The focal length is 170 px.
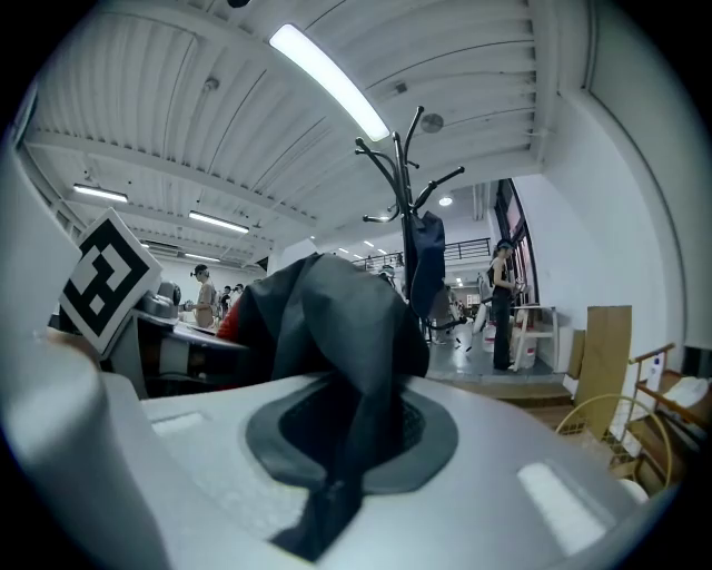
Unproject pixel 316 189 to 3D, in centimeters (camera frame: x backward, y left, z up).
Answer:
(-239.9, 65.0, 146.2)

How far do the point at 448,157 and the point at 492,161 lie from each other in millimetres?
573

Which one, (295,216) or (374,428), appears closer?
(374,428)

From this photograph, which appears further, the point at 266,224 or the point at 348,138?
the point at 266,224

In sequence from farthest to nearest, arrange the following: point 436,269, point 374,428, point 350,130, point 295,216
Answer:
point 295,216 > point 350,130 > point 436,269 > point 374,428

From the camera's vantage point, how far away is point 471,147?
144.5cm

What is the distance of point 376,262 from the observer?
474.1 cm

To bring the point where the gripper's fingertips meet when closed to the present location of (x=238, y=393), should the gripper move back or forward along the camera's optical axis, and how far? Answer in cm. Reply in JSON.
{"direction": "back", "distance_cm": 5.0}

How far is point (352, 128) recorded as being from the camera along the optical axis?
4.551 ft

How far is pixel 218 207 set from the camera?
8.244 ft

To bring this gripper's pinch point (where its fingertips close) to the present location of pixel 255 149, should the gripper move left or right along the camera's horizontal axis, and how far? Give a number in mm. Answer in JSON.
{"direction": "left", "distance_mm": 1215}

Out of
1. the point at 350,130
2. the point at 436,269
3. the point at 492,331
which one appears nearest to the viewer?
the point at 436,269

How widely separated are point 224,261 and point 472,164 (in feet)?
20.85

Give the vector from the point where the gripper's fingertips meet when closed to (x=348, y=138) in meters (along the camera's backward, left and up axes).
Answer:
(-1.410, 0.093, 1.650)

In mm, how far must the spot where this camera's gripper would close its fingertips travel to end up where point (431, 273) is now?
310

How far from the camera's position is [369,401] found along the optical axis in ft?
0.24

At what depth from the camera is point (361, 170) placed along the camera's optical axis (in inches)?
80.16

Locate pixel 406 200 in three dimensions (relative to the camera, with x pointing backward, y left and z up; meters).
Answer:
(-0.449, -0.142, 0.238)

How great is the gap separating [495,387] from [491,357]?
33.09 inches

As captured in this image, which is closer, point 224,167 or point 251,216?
point 224,167

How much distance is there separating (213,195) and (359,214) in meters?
2.64

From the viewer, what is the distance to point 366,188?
239.9cm

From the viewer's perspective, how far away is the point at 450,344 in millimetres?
2976

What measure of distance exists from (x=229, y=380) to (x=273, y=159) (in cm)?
249.8

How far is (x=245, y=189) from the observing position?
215.4 centimetres

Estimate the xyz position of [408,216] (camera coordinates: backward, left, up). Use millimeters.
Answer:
(-441, -143, 186)

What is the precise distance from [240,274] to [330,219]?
12.234ft
